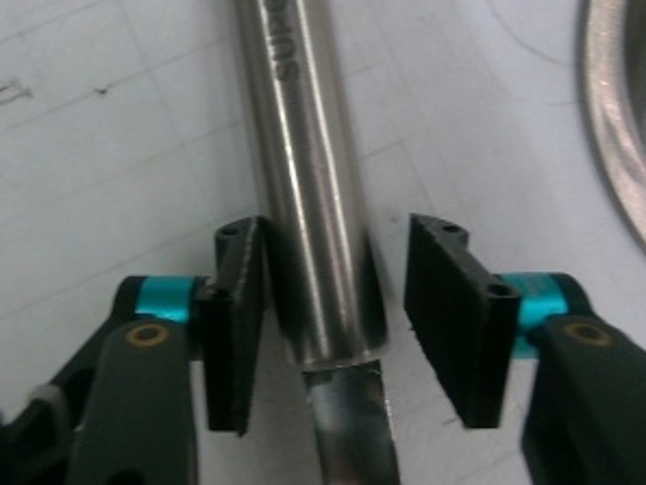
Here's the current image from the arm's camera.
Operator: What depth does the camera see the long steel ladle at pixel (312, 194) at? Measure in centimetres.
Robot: ~9.5 centimetres
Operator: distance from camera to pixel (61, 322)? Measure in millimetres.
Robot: ~104 millimetres
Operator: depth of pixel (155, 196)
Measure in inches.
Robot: ~4.2 inches
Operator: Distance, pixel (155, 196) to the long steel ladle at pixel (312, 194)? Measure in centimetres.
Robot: ~3.8 centimetres
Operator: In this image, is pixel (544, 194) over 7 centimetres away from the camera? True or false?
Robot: true
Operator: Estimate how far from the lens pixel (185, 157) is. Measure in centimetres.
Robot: ~10.8 centimetres
